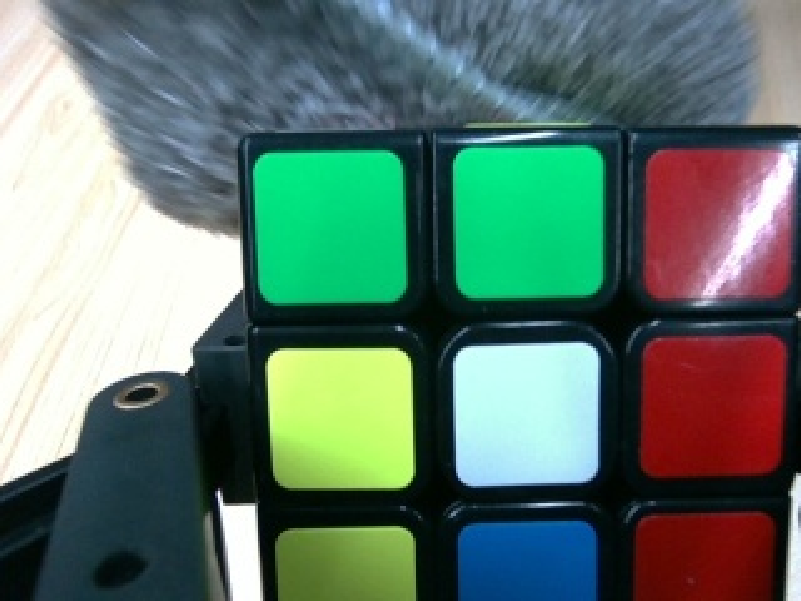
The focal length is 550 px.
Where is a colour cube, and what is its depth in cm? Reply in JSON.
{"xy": [521, 284], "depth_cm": 6.8}
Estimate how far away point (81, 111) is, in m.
0.307
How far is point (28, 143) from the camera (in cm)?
30.2
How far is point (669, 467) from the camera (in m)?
0.069
